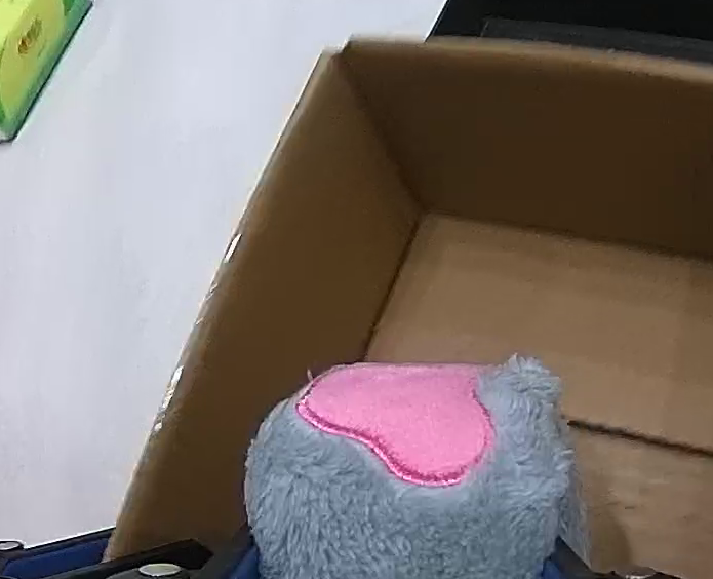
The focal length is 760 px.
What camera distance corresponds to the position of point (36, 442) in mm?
342

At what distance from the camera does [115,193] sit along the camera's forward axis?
1.337ft

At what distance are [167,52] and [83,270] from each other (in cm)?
15.6

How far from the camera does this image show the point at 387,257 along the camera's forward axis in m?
0.278

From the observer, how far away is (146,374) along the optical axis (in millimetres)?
334

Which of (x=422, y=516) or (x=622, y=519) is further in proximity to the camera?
(x=622, y=519)

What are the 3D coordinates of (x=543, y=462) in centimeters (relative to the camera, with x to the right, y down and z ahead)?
(3.1, 2.8, 12.1)

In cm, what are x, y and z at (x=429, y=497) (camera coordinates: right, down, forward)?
(1.1, 3.2, 11.6)

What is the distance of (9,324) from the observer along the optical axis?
1.289 ft

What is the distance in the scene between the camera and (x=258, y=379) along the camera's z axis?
223 millimetres

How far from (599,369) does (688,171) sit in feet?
0.240

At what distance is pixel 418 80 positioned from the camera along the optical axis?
228mm

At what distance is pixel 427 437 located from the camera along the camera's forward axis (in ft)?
0.405

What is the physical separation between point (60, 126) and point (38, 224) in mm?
79

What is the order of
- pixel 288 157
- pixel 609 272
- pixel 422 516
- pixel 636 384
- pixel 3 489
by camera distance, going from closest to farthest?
pixel 422 516 < pixel 288 157 < pixel 636 384 < pixel 609 272 < pixel 3 489

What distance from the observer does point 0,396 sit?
369 mm

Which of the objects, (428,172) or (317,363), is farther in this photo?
(428,172)

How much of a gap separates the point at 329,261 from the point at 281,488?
0.129 meters

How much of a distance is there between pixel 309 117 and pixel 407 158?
5.7 centimetres

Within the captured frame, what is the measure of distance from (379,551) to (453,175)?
177mm

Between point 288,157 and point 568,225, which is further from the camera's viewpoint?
point 568,225

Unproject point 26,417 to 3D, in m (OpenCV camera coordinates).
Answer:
(-0.166, 0.061, 0.353)

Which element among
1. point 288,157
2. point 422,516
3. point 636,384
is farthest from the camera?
point 636,384
